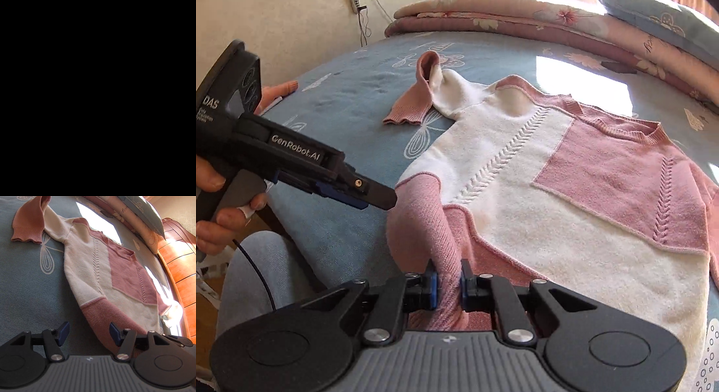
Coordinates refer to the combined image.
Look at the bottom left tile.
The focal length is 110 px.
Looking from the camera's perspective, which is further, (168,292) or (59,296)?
(168,292)

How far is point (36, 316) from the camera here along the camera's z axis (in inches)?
6.31

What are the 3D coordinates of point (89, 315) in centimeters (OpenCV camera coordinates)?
(-1.4, 3.5, 18.3)

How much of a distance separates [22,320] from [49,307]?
0.054 meters

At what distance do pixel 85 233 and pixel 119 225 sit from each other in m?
0.549

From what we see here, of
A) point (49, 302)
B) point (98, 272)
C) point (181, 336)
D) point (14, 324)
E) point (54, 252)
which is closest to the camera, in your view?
point (14, 324)

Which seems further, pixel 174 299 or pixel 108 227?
pixel 174 299

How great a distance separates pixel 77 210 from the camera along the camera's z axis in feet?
1.391

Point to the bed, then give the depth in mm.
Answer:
[8, 279], 147 mm

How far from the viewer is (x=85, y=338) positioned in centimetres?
20.2

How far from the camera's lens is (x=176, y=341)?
17.9cm

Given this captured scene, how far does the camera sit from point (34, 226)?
21.1 centimetres

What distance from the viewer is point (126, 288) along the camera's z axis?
0.356 m

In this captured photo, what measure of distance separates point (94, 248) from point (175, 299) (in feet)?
2.943

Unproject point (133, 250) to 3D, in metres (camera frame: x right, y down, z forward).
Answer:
(0.213, -0.259, 0.610)

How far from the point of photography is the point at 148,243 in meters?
0.974

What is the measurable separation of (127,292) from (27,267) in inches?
11.21

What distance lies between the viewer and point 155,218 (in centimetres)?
75.7
